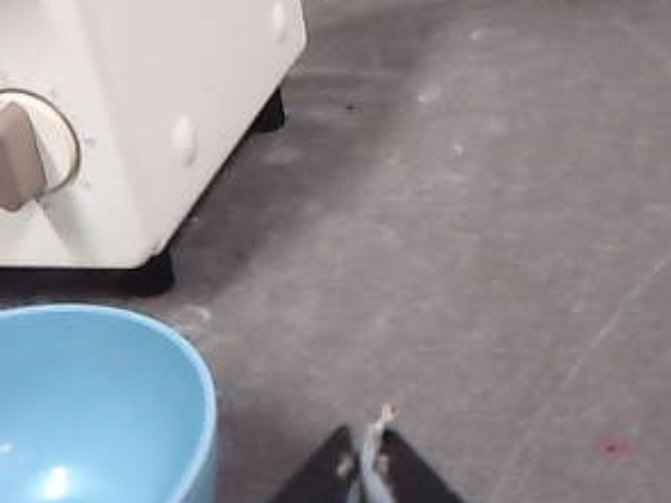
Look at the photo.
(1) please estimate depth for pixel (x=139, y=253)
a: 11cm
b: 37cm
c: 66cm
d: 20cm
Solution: b
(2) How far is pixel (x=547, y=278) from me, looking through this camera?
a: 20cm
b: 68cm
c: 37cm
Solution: c
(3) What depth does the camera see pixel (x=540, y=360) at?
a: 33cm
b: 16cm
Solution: a
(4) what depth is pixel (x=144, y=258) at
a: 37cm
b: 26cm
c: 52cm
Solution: a
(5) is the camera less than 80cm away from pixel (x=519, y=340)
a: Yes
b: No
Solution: a
